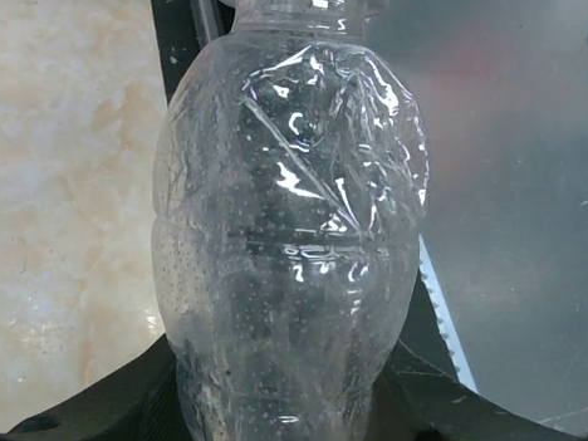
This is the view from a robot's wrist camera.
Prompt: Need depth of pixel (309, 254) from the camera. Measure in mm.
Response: 85 millimetres

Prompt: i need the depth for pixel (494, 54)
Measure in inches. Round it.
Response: 22 inches

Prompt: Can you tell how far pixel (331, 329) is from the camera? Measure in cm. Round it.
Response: 9 centimetres

